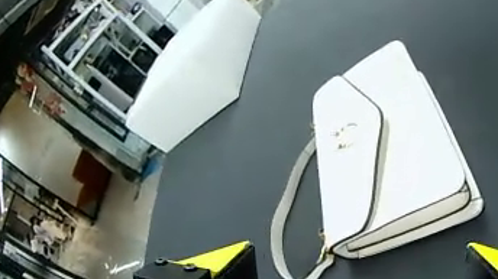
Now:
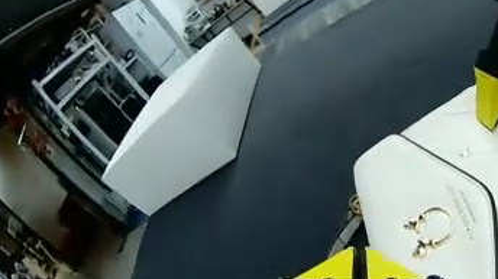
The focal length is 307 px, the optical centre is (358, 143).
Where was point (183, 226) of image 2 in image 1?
[195, 155]
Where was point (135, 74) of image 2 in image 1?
[142, 26]
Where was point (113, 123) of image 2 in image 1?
[124, 75]
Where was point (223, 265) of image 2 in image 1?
[227, 180]
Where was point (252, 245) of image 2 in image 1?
[248, 162]
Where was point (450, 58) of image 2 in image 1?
[407, 14]
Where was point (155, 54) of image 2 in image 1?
[162, 5]
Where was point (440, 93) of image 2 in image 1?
hidden
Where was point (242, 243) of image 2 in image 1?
[241, 162]
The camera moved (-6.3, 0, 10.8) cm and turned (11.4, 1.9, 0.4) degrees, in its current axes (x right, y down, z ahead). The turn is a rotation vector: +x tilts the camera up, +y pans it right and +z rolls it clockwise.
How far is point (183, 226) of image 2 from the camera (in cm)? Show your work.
In image 1: (195, 155)
Lens distortion: too large to triangulate
Depth by eye ~ 45.7 cm
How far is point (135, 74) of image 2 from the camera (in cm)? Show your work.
In image 1: (142, 26)
Lens distortion: too large to triangulate
Depth by eye ~ 350.2 cm
